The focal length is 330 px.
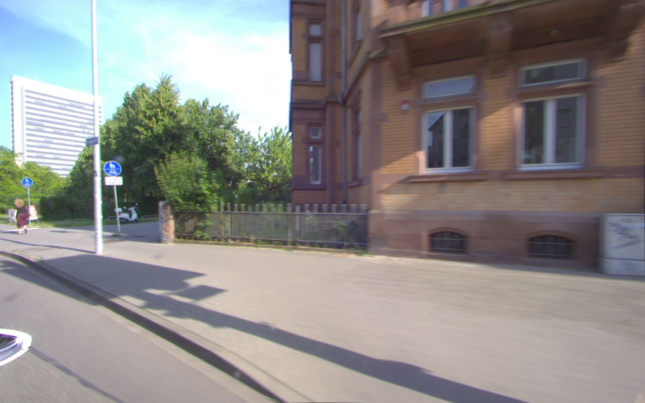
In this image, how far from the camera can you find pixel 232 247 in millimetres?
9347

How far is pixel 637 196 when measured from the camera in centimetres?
605

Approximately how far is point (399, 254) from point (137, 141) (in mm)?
32788

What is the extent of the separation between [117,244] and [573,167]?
12625 mm

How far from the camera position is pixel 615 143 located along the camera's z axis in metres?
6.15

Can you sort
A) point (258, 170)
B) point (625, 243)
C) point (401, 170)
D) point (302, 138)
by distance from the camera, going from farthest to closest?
point (258, 170) > point (302, 138) > point (401, 170) > point (625, 243)

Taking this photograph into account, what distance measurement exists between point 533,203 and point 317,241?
5.09 m

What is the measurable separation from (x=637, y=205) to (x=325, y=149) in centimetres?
874

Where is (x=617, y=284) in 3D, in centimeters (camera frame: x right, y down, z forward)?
(468, 118, 524)

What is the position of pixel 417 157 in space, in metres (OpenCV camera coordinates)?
(2.20, -1.13, 7.68)

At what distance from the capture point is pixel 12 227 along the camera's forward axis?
17964 millimetres

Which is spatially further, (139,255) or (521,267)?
(139,255)

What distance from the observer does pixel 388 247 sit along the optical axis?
7.91 metres

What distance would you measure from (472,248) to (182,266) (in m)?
6.24

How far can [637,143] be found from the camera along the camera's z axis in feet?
19.8

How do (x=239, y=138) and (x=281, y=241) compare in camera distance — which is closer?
(x=281, y=241)

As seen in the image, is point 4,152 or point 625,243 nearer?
point 625,243

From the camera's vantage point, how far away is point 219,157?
107ft

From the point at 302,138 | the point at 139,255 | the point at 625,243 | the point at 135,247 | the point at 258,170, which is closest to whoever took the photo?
the point at 625,243

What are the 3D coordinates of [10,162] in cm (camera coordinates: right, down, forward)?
(-5747, -795, 6074)

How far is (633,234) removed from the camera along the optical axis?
573cm

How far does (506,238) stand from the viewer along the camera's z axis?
6.88m

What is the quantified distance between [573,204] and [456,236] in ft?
7.43
